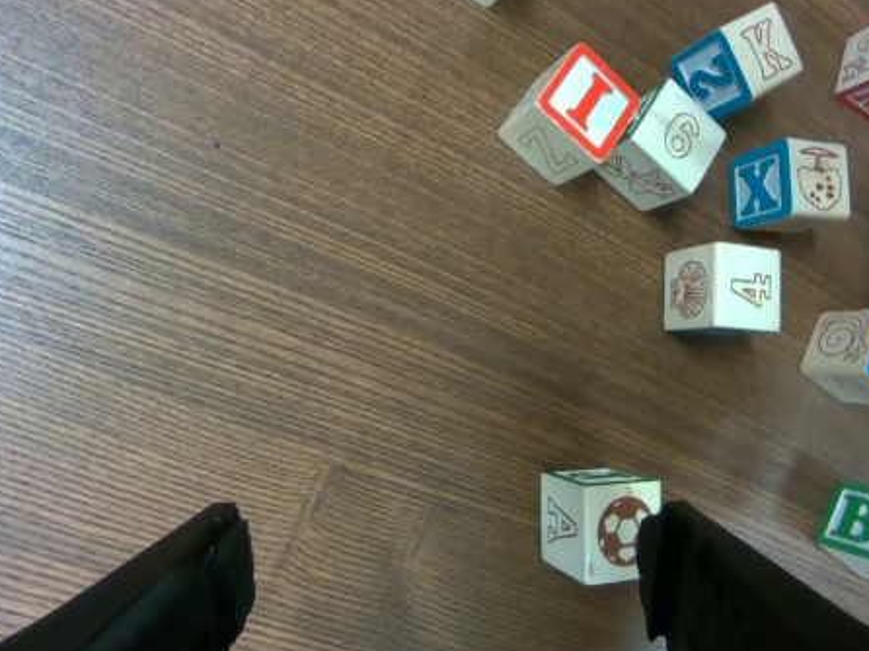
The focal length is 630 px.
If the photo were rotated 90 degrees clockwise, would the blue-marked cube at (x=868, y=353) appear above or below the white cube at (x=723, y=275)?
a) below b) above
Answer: a) below
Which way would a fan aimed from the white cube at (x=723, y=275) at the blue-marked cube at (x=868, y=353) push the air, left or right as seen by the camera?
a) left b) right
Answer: b) right
